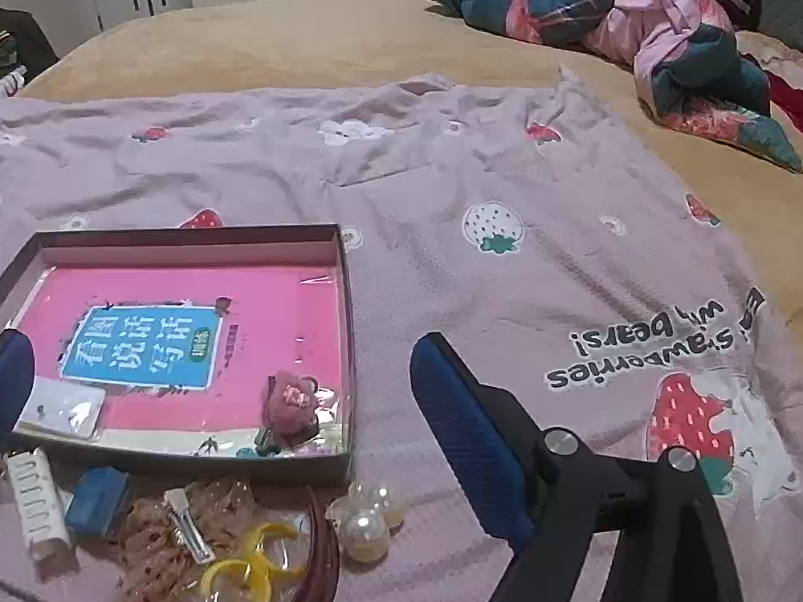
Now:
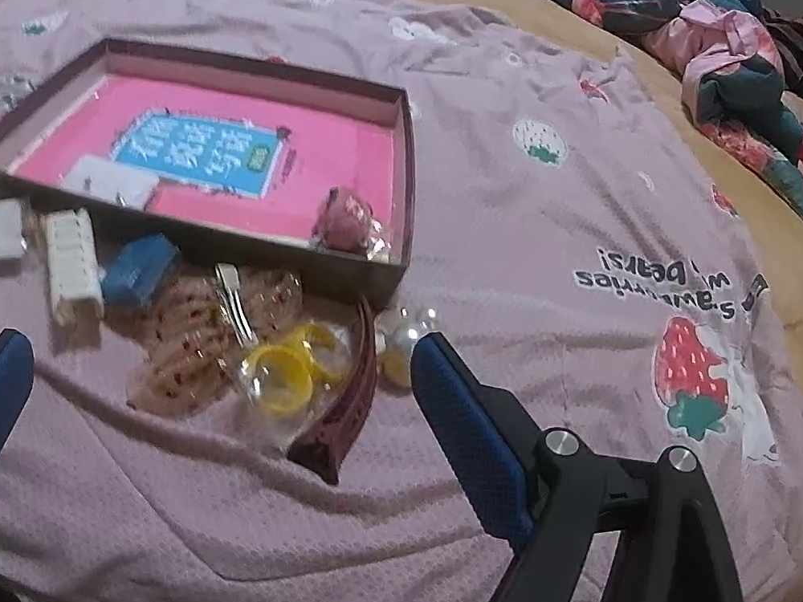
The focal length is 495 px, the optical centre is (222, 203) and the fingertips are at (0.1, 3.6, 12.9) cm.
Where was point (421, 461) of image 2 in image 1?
out of view
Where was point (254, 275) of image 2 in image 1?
[204, 488]
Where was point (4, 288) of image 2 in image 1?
out of view
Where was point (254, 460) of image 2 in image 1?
out of view
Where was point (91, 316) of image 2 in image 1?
[65, 548]
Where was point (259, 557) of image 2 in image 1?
out of view
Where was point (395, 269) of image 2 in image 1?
[340, 456]
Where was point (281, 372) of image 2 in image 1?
[240, 578]
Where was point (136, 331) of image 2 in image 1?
[107, 553]
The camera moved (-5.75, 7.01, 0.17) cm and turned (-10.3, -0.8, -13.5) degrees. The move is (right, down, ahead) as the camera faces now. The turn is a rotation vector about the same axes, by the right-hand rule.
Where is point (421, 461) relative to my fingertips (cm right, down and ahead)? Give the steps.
Same point in image 1: out of view, so can't triangulate
Depth ~ 20.2 cm
Right of the camera ~ 9.7 cm
Down from the camera ~ 12.5 cm
From the fingertips = (right, down, depth) - fingertips = (9.7, 12.5, 20.2) - (0.1, 3.6, 12.9) = (9.6, 8.9, 7.3) cm
Is that point where the fingertips would close? no
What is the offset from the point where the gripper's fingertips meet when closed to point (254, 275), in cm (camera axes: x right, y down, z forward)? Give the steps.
Same point in image 1: (204, 488)
Lens distortion: too large to triangulate
Depth ~ 27.1 cm
Right of the camera = (x - centre x) * depth / focal length = (254 - 222) * 27.1 / 495 = 1.8 cm
Down from the camera = (y - centre y) * depth / focal length = (275 - 203) * 27.1 / 495 = 3.9 cm
From the fingertips = (right, down, depth) - fingertips = (1.8, 3.9, 27.1) - (0.1, 3.6, 12.9) = (1.7, 0.3, 14.2) cm
Is that point where the fingertips would close? no
